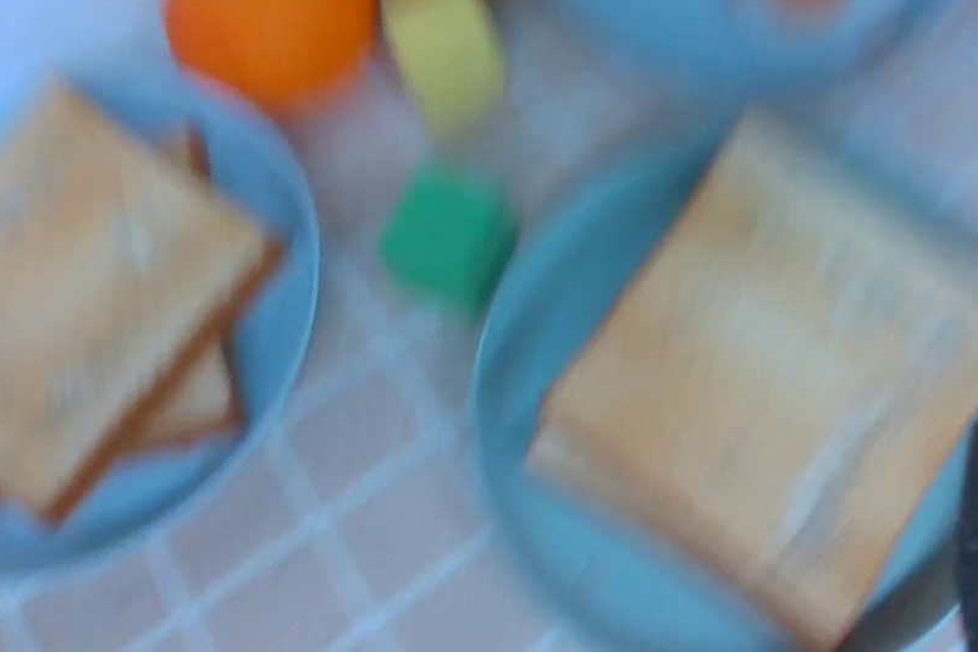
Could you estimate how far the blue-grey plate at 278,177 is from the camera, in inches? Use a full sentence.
The blue-grey plate at 278,177 sits 15.6 inches from the camera.
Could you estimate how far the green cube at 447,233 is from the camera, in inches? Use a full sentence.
The green cube at 447,233 sits 14.0 inches from the camera.
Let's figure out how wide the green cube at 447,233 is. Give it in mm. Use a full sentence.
The span of the green cube at 447,233 from edge to edge is 42 millimeters.
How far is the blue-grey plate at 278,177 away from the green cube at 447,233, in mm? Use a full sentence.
The blue-grey plate at 278,177 and the green cube at 447,233 are 81 millimeters apart.
